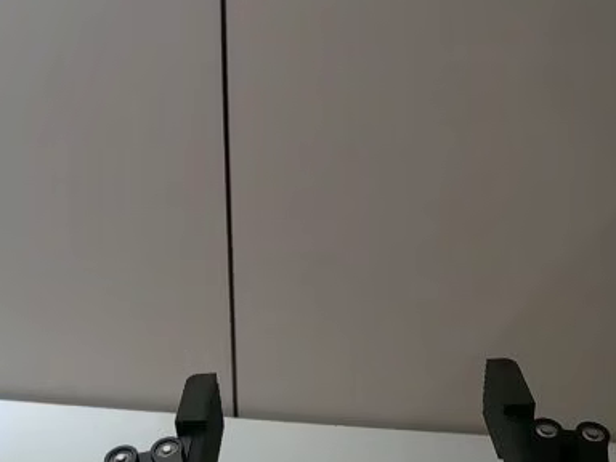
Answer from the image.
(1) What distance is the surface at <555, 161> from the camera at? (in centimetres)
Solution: 48.7
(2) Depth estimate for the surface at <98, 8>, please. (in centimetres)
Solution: 49.6
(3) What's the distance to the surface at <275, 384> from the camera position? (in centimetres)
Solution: 59.6
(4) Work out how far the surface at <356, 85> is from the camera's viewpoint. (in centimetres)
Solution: 49.0
